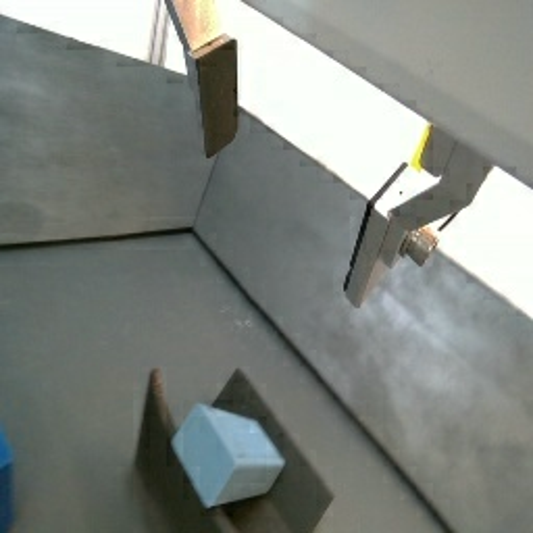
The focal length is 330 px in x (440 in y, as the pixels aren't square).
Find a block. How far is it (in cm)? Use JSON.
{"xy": [225, 459], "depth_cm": 19.1}
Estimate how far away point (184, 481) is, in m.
0.210
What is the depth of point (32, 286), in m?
0.345
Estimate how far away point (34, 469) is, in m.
0.230
